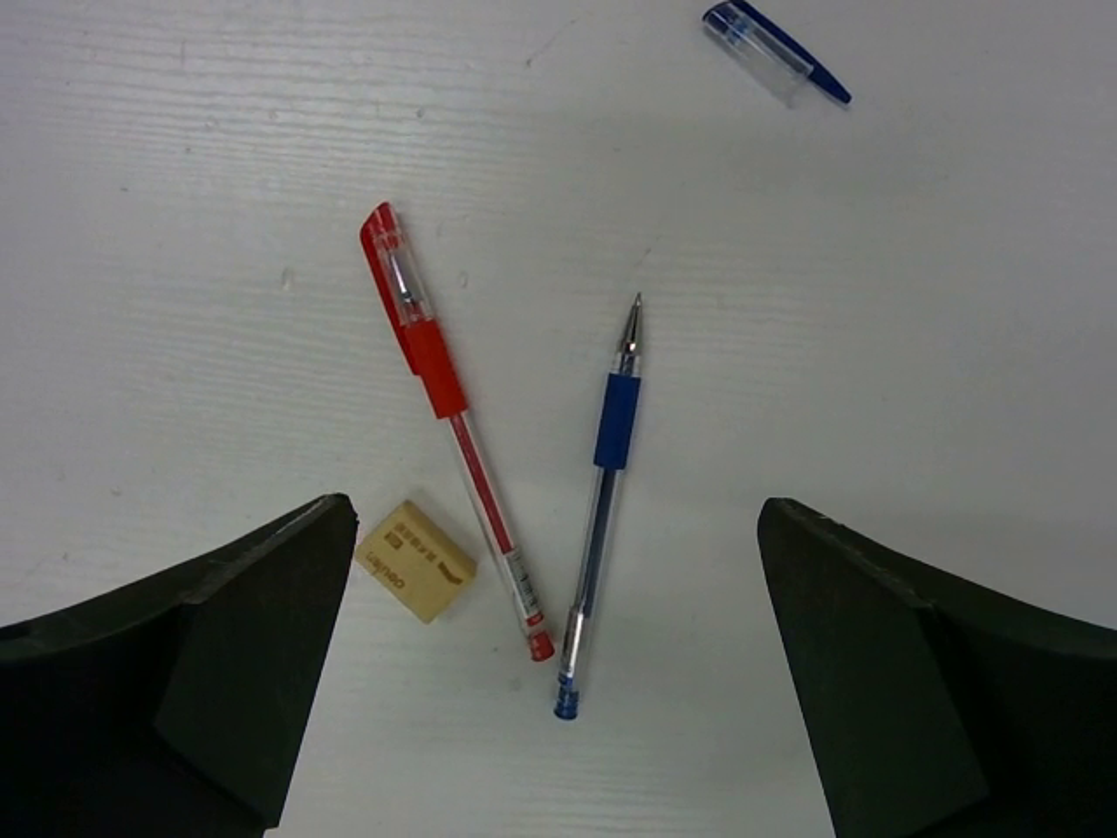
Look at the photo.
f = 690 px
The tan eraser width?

Somewhere near 3.2 centimeters.

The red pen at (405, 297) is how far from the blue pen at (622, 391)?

Close to 7.0 centimeters.

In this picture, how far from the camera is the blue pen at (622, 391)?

Its depth is about 20.9 centimeters.

